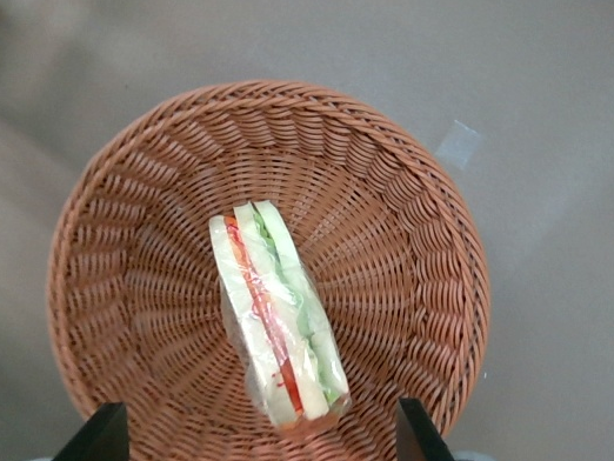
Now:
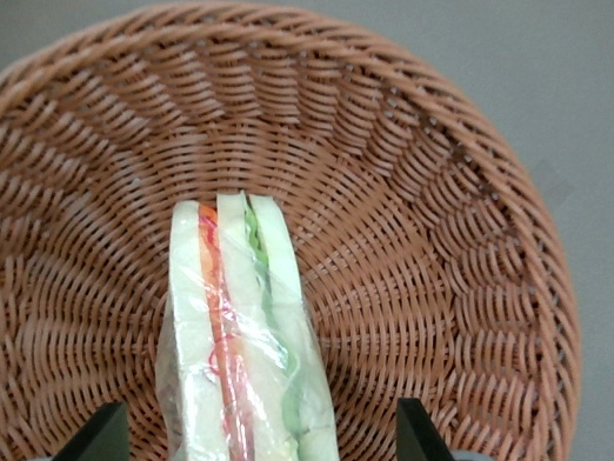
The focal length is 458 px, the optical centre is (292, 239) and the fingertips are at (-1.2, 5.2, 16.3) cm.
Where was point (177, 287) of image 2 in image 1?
[223, 272]
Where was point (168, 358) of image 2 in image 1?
[230, 315]
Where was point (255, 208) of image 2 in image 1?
[260, 211]
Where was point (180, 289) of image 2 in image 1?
[226, 273]
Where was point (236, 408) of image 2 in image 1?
[272, 330]
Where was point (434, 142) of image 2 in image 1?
[386, 159]
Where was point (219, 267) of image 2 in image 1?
[245, 254]
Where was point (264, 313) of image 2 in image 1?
[278, 276]
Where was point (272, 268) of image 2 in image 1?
[278, 248]
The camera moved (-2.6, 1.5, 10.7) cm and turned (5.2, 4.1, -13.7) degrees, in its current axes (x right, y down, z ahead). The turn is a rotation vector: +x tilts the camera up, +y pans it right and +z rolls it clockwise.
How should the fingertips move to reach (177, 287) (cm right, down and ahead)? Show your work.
Match in image 1: (223, 272)
Lens distortion: small
Without the rotation = (223, 272) rotated by (-5.2, -4.1, 13.7) degrees = (178, 293)
Shift in y = 293 - 287 = 6 px, too small to triangulate
Estimated depth ≈ 16.5 cm
Right of the camera = (x - centre x) · depth / focal length = (177 - 292) · 16.5 / 458 = -4.1 cm
Down from the camera = (y - centre y) · depth / focal length = (287 - 239) · 16.5 / 458 = 1.7 cm
From the fingertips = (right, down, depth) - fingertips = (-4.1, 1.7, 16.5) - (-1.2, 5.2, 16.3) = (-2.9, -3.5, 0.2) cm
Would closing now pinch that exact spot? no
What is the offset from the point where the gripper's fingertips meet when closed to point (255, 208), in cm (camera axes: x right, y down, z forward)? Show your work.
Match in image 1: (260, 211)
Lens distortion: small
Without the rotation = (260, 211) rotated by (-5.2, -4.1, 13.7) degrees = (230, 241)
Shift in y = 241 - 208 = 33 px
Pixels from centre = 241 - 239 = 2 px
Depth = (focal length · move down - pixels from centre · move ahead) / shift = (458 · 1.5 - 2 · 10.7) / 33 = (687 - 21.4) / 33 = 665.6 / 33 = 20.2 cm
Right of the camera = (x - centre x) · depth / focal length = (255 - 292) · 20.2 / 458 = -1.6 cm
Down from the camera = (y - centre y) · depth / focal length = (208 - 239) · 20.2 / 458 = -1.4 cm
From the fingertips = (right, down, depth) - fingertips = (-1.6, -1.4, 20.2) - (-1.2, 5.2, 16.3) = (-0.4, -6.6, 3.9) cm
Would closing now pinch that exact spot? no
